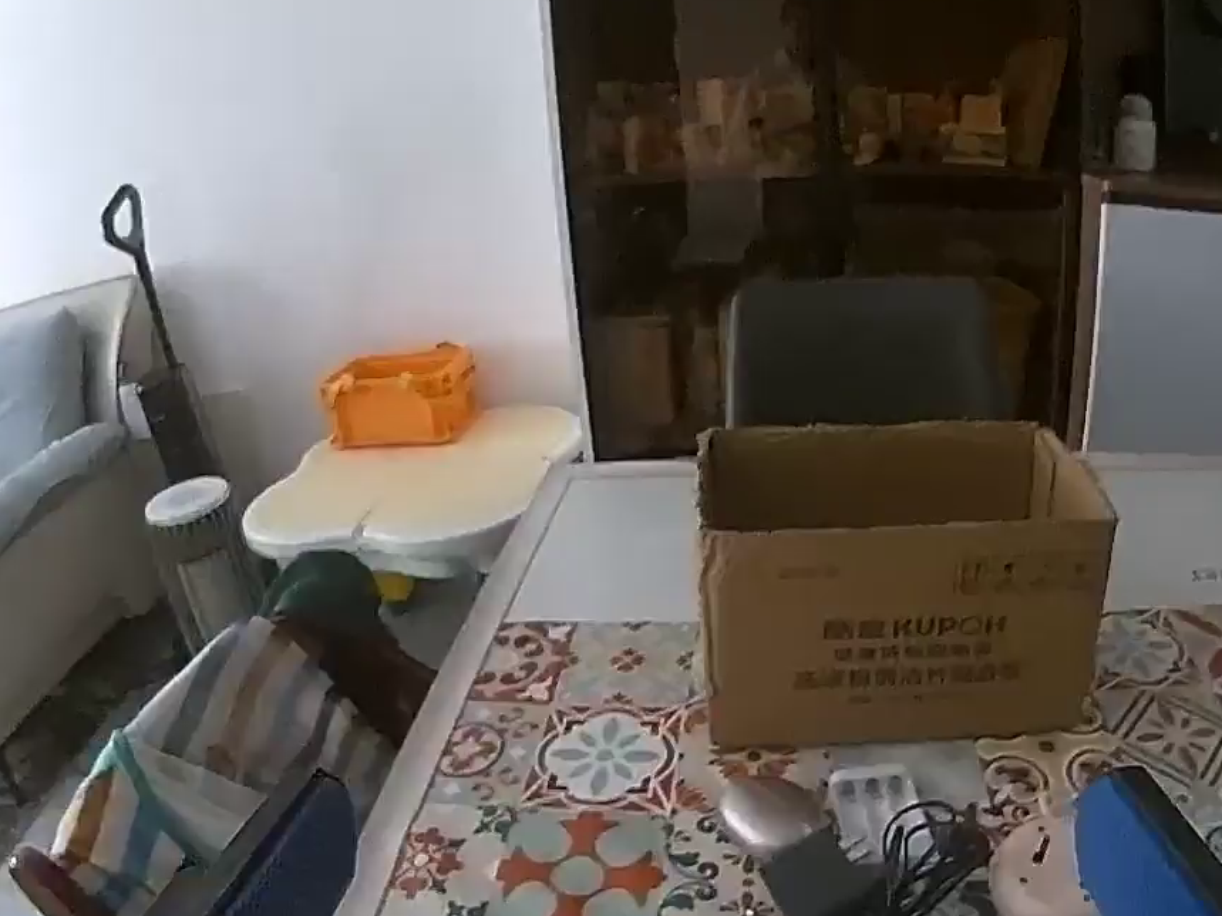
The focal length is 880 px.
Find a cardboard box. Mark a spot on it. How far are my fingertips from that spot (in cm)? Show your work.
Where the fingertips would meet: pixel (715, 752), depth ≈ 13.1 cm
Cardboard box: pixel (895, 581), depth ≈ 45.6 cm
Ahead = object depth - fingertip depth = 45.6 - 13.1 = 32.5 cm
Right of the fingertips ≈ 9.5 cm
Down from the fingertips ≈ -0.5 cm
Distance = sqrt(ahead^2 + right^2 + down^2) = sqrt(32.5^2 + 9.5^2 + (-0.5)^2) = 33.9 cm
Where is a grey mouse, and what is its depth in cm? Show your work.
Pixel: (768, 812)
Edge pixels: (727, 829), (804, 788)
Apparent size = sqrt((804 - 727)^2 + (829 - 788)^2) = 87 px
Physical size ≈ 4.7 cm
Distance from the camera = focal length * physical size / apparent size = 880 * 4.7 / 87 = 47.5 cm
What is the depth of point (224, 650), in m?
0.511
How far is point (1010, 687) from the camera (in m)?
0.488
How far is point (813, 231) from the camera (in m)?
1.393
